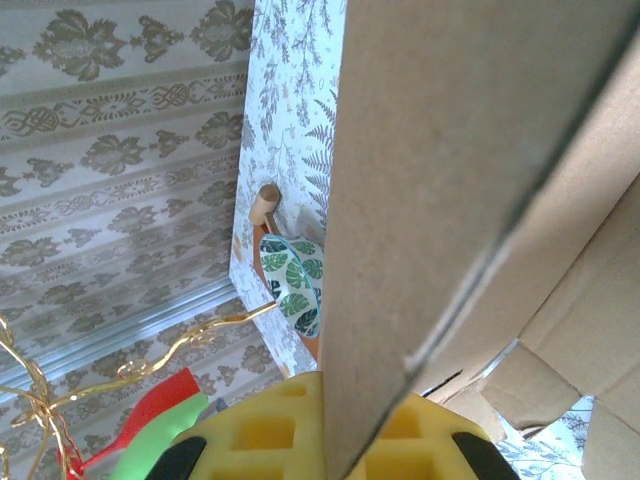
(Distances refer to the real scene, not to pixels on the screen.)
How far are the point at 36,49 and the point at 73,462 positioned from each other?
1.464 feet

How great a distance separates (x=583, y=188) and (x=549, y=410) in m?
0.155

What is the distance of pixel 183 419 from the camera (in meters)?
0.412

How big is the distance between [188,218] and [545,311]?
1.837 feet

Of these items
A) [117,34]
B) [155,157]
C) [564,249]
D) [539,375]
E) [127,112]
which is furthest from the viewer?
[155,157]

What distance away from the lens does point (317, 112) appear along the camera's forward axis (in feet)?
1.167

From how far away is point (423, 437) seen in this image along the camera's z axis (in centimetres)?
6.2

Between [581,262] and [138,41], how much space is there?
405 mm

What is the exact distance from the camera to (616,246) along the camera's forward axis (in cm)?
18.8

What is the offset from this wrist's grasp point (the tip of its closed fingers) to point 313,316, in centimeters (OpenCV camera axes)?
(-1.2, 5.2, 35.4)

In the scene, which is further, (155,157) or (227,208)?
(227,208)

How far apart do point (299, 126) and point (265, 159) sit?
11.1 cm

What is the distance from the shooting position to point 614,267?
19.1 centimetres

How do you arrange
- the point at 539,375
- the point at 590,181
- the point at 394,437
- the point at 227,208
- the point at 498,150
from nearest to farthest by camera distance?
the point at 498,150, the point at 394,437, the point at 590,181, the point at 539,375, the point at 227,208

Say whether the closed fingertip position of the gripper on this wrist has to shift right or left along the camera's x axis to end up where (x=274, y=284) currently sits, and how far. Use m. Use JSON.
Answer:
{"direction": "left", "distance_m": 0.060}

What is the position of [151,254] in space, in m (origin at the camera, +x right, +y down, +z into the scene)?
(-0.301, 0.026, 0.683)

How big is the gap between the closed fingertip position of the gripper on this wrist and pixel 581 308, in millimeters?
182

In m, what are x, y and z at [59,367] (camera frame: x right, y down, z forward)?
(-0.529, 0.256, 0.775)

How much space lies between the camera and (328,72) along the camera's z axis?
32.2 centimetres

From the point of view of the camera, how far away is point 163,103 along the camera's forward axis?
1.442 feet

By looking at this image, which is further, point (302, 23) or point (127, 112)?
point (127, 112)

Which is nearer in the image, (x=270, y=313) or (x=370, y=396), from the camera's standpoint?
(x=370, y=396)

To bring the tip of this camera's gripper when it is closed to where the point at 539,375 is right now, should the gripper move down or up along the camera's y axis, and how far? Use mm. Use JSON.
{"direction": "down", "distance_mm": 50}

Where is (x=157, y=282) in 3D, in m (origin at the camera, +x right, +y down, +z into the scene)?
(-0.330, 0.085, 0.777)

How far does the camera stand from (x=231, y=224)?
29.35 inches

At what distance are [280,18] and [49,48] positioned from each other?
20.1 cm

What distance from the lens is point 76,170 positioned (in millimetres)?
452
